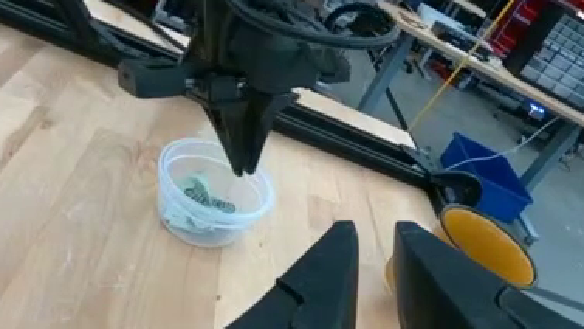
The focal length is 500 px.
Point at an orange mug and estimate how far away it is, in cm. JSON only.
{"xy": [468, 232], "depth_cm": 52.1}
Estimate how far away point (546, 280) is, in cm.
267.6
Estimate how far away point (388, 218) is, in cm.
63.0
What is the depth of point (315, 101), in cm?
78.6
